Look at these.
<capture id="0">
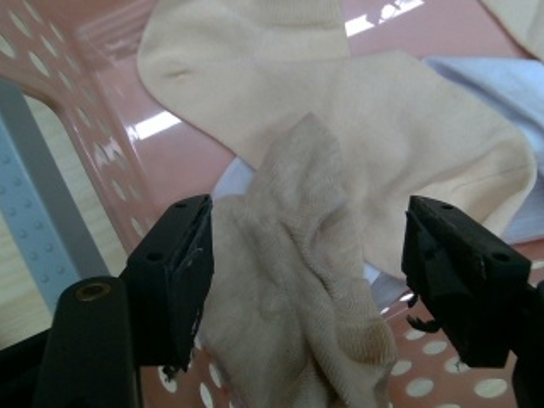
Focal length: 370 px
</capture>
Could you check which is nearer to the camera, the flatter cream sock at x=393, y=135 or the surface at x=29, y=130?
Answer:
surface at x=29, y=130
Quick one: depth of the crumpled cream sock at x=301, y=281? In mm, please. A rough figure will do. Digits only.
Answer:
142
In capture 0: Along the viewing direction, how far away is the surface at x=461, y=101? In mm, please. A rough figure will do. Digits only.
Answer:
152
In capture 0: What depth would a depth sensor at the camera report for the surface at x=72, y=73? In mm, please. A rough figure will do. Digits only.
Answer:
147
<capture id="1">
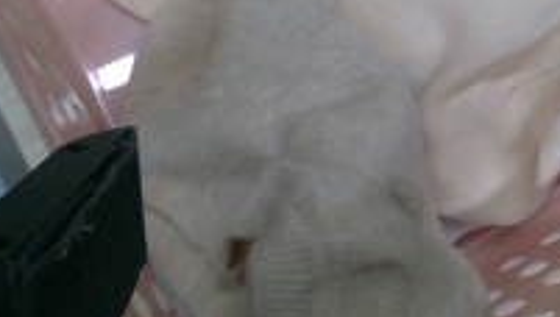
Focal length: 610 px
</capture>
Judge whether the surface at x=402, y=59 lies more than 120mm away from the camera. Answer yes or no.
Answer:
Yes
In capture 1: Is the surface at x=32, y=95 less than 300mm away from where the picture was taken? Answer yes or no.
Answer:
Yes
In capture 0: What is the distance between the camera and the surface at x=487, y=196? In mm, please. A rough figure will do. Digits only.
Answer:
151
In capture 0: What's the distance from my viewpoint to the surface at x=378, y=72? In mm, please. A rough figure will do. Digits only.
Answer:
158
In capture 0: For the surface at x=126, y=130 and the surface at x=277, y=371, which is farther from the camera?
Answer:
surface at x=126, y=130
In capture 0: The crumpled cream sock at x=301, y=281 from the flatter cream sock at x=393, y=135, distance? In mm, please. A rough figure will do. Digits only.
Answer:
72
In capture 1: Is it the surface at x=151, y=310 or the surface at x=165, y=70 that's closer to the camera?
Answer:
surface at x=151, y=310
